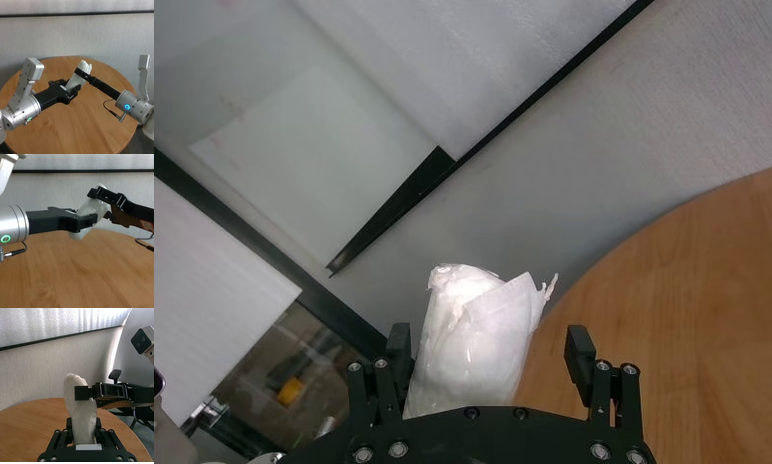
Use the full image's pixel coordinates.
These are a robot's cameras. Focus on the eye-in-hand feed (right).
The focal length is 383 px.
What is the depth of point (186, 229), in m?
1.95
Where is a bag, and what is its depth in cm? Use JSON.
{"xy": [473, 339], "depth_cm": 14.0}
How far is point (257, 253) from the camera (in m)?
2.08
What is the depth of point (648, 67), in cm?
42.9
